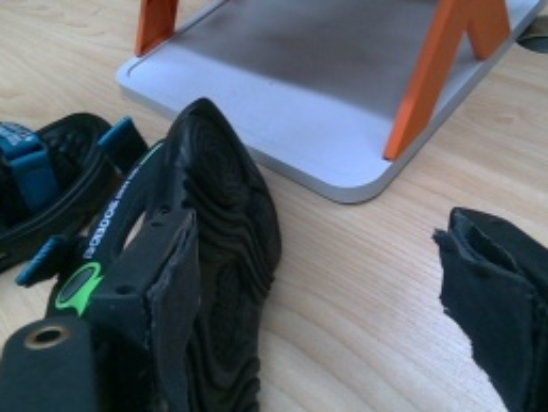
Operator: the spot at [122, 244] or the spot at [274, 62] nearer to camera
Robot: the spot at [122, 244]
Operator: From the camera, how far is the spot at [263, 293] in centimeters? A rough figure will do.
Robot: 21 cm
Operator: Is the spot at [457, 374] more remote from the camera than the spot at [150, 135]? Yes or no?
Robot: no
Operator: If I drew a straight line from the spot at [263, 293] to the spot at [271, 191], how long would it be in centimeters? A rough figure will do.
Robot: 8 cm
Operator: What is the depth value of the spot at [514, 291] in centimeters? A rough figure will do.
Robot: 7 cm
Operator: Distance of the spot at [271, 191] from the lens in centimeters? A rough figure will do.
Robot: 27 cm
